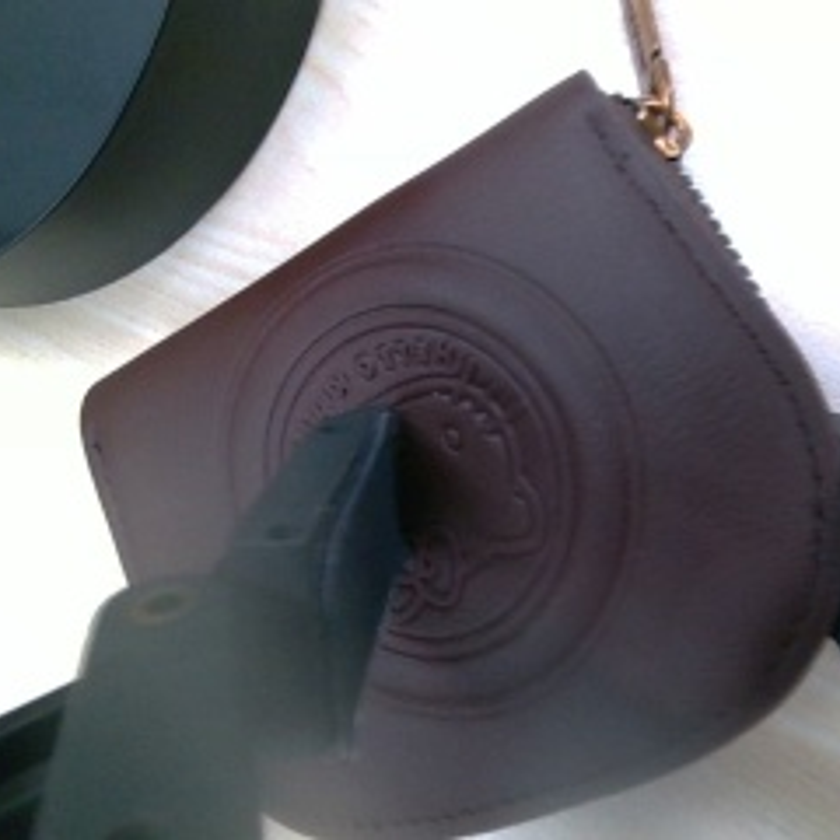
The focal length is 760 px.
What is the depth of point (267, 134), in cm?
13.6
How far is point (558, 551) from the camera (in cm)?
10.1
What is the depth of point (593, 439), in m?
0.10
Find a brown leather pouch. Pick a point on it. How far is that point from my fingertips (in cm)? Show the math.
Where the fingertips would meet: at (587, 463), depth ~ 11.2 cm
Brown leather pouch: at (526, 306), depth ~ 9.9 cm
Forward = object depth - fingertip depth = 9.9 - 11.2 = -1.3 cm
Right of the fingertips ~ -0.9 cm
Down from the fingertips ~ -2.1 cm
Total distance = sqrt(forward**2 + right**2 + down**2) = sqrt((-1.3)**2 + (-0.9)**2 + (-2.1)**2) = 2.6 cm
